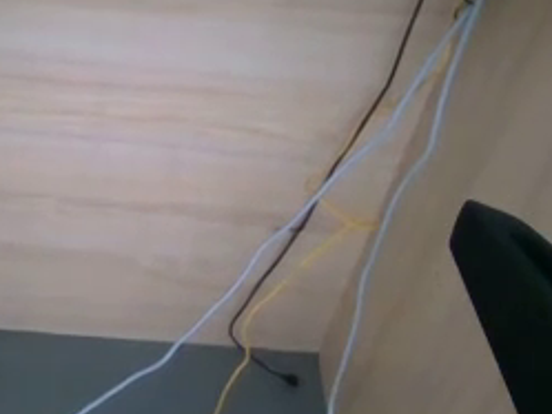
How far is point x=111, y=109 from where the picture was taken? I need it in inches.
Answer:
34.6 inches
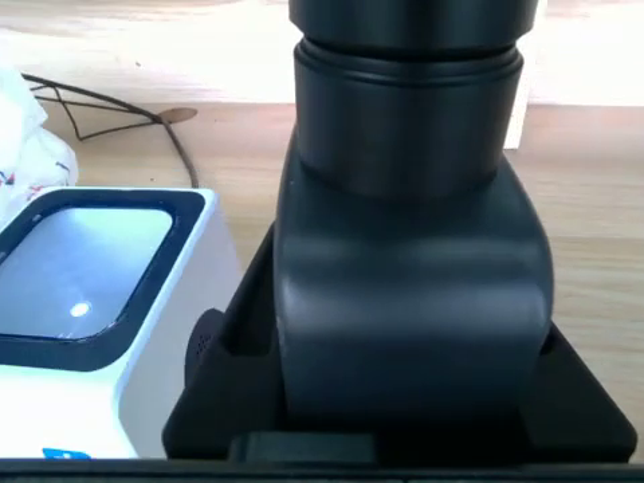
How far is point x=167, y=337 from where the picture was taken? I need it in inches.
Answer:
6.2 inches
